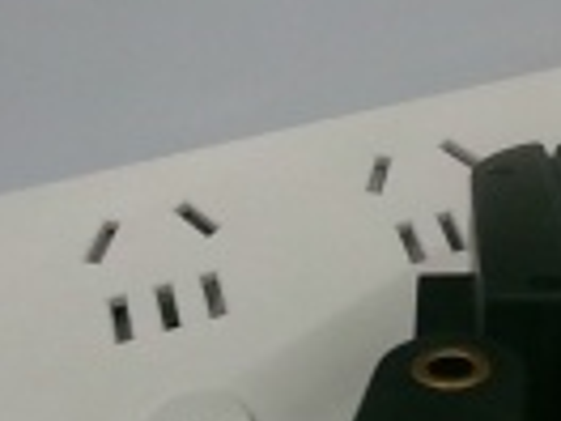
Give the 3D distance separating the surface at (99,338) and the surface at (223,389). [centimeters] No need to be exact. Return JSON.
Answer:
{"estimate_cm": 2}
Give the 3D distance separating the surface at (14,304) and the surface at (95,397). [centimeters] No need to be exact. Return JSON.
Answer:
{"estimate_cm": 2}
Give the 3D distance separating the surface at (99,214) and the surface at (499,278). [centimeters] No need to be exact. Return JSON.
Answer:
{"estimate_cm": 8}
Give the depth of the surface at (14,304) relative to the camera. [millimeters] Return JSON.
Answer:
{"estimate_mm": 138}
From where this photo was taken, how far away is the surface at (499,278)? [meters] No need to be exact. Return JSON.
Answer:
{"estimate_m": 0.09}
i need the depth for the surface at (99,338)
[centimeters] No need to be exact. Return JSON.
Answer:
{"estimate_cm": 13}
